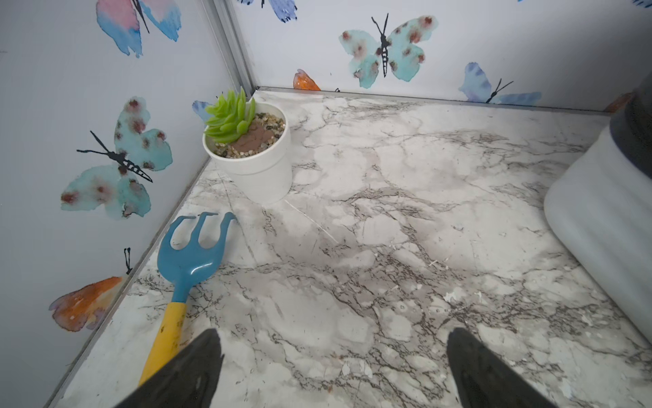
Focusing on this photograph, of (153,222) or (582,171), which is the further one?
(153,222)

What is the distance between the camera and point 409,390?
19.0 centimetres

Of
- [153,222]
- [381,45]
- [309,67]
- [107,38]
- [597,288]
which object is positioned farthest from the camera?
[309,67]

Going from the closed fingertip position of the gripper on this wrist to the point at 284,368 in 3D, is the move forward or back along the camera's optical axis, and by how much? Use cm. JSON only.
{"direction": "forward", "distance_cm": 10.8}

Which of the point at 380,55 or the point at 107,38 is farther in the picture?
the point at 380,55

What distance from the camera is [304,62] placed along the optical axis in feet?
1.399

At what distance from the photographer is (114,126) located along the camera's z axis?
10.53 inches

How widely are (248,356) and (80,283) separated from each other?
0.204m

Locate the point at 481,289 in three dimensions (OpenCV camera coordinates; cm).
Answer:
(15.3, 7.7, 22.8)

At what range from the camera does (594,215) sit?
0.692 ft

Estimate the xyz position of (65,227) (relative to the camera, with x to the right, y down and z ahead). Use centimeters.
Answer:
(-26.9, 1.9, 23.2)

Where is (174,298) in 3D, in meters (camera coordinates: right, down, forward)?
(-0.149, 0.082, 0.220)

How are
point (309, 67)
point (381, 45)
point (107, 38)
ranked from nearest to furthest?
point (107, 38)
point (381, 45)
point (309, 67)

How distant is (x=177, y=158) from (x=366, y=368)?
363mm

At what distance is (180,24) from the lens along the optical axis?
1.098 ft

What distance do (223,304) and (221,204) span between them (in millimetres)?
126

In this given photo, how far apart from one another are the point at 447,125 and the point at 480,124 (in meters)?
0.050

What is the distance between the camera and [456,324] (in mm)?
213

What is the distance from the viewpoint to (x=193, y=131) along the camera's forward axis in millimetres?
369

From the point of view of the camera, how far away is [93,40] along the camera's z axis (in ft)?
0.791

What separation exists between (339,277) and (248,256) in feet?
0.349

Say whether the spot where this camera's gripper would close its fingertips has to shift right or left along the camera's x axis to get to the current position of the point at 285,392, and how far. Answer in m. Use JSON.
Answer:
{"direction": "left", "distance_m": 0.037}

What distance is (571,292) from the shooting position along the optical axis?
0.221 meters

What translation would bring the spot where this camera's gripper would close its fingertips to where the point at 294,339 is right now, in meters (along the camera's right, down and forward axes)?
(-0.032, 0.066, 0.119)

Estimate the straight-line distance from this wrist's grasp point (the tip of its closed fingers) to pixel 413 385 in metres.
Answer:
0.149

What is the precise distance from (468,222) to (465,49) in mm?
262

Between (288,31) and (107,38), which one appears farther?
(288,31)
